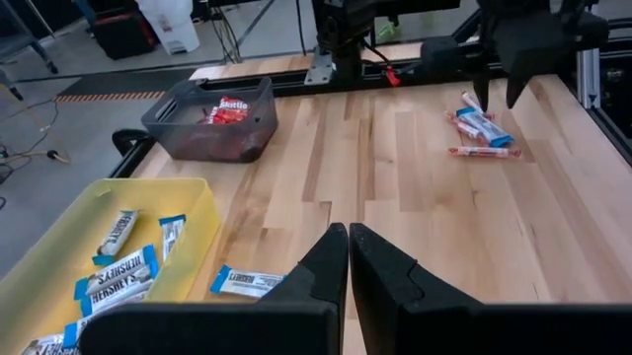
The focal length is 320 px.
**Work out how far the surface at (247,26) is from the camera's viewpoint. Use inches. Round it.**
The depth is 136 inches.

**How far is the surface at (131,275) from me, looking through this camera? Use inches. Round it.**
I'd say 15 inches.

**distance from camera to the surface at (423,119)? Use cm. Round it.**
51 centimeters from the camera.

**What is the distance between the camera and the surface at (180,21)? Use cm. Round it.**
Depth: 319 centimeters.

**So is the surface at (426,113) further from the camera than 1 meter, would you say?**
No.

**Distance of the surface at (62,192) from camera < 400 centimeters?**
Yes.

